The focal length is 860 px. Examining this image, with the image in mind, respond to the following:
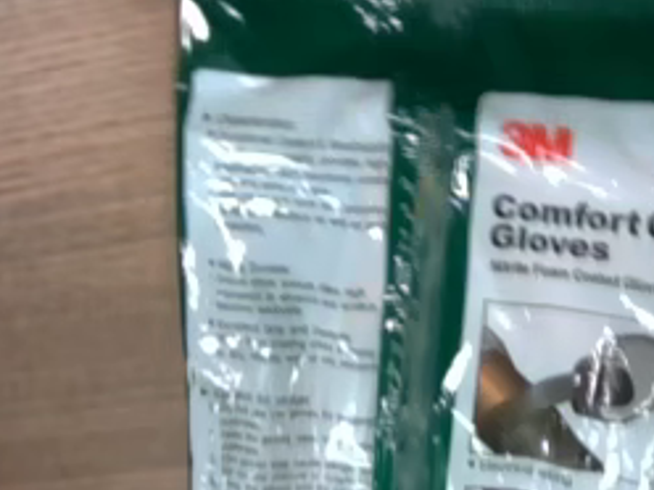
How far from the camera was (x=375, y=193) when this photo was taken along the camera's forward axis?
0.201 metres

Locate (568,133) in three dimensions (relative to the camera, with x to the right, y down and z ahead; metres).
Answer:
(0.053, -0.025, 0.183)

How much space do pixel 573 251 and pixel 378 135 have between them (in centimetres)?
5.2

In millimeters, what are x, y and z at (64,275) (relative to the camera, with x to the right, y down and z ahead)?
(-69, 9, 244)

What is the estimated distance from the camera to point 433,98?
19.4 centimetres

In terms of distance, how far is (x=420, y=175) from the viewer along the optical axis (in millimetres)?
196

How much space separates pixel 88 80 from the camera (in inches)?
9.07

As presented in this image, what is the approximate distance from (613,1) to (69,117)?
5.45 inches

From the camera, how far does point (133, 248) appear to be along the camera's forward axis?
236 millimetres

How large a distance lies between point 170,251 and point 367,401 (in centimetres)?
6.6

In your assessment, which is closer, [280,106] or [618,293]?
[618,293]

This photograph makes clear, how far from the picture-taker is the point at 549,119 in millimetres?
185

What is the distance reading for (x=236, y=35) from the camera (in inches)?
8.31

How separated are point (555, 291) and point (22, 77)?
0.478 feet

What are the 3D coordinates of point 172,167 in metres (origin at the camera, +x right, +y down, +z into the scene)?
(-0.038, -0.019, 0.228)

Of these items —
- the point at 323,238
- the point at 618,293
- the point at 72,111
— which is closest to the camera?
the point at 618,293

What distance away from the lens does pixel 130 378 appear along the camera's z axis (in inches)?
9.63

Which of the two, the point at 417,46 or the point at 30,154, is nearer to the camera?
the point at 417,46

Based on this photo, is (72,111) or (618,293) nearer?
(618,293)

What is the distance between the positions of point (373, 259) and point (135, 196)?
2.68 inches

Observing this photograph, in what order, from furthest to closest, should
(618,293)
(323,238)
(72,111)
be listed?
(72,111), (323,238), (618,293)

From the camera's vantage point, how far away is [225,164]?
8.50 inches

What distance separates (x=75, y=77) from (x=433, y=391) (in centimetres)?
12.0
